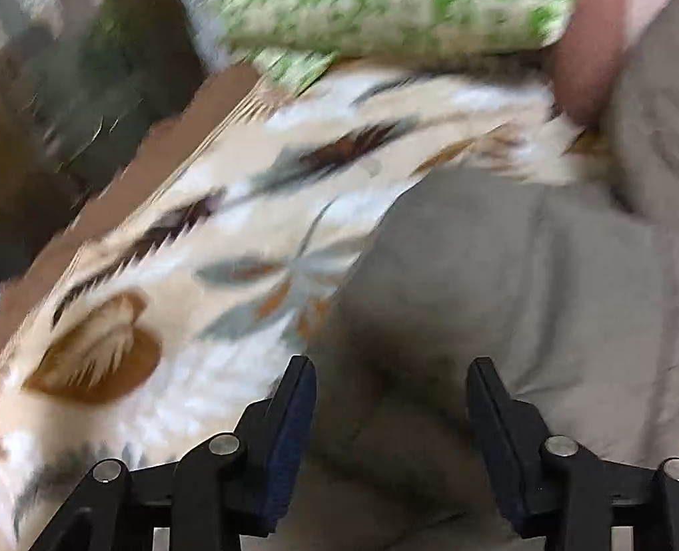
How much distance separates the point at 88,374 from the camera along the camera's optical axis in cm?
28.7

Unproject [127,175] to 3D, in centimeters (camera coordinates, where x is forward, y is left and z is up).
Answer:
(49.9, 29.5, 13.3)

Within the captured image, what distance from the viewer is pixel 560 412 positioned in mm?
123

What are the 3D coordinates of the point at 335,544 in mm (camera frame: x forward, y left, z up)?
(153, 5, -119)

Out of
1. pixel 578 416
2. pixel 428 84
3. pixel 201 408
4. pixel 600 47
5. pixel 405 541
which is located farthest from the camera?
pixel 428 84

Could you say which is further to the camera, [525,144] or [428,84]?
[428,84]

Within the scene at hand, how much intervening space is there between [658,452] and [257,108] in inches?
21.56

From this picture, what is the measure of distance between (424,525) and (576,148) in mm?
362

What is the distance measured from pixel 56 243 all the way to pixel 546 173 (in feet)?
1.869

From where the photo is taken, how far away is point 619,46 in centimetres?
29.9

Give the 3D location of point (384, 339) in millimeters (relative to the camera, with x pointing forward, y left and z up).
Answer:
(171, -19, -27)

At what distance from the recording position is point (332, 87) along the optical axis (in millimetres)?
478

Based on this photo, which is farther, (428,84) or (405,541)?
(428,84)

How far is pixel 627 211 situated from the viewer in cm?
22.7

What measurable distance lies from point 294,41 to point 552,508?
1.834ft

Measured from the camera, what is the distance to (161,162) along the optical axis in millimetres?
495

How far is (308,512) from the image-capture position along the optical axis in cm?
16.5

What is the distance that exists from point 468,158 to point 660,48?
19.9 centimetres

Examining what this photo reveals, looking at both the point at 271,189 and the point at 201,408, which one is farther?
the point at 271,189

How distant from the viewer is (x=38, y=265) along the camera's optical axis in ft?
1.368

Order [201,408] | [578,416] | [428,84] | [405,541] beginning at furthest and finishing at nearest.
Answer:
[428,84], [201,408], [405,541], [578,416]

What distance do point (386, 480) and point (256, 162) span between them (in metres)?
0.361

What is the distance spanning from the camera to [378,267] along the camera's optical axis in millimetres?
188
